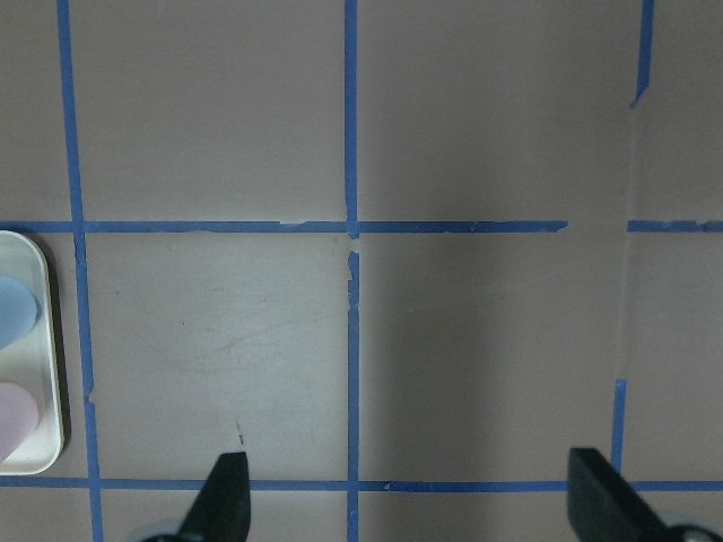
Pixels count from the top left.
[request] depth from camera for pixel x=541, y=412
Give it in centimetres.
[reply] 48.3
[request] How far back from the lens is pixel x=272, y=111? Give it in centimetres.
[reply] 44.1
[request] Range to pixel x=200, y=304? Give it in centimetres.
[reply] 47.0
[request] How far into the scene is pixel x=538, y=178, counting from the camera? Give it in centimetres.
[reply] 44.9
[request] What's the range from the camera to pixel x=180, y=294? Give it in centimetres.
[reply] 46.9
[request] Work out how far pixel x=519, y=394 is from the camera's viewpoint. Give it in centimetres.
[reply] 48.0
